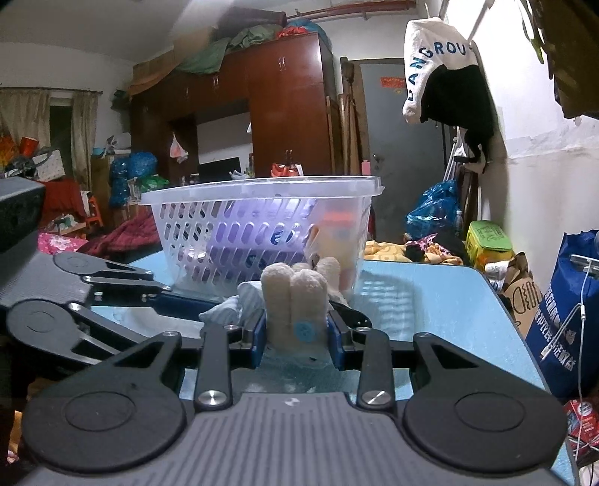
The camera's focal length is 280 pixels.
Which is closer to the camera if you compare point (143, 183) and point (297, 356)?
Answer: point (297, 356)
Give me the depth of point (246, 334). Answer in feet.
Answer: 0.4
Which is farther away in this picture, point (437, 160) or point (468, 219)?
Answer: point (437, 160)
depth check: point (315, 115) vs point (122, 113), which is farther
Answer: point (122, 113)
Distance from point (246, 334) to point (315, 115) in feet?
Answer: 8.4
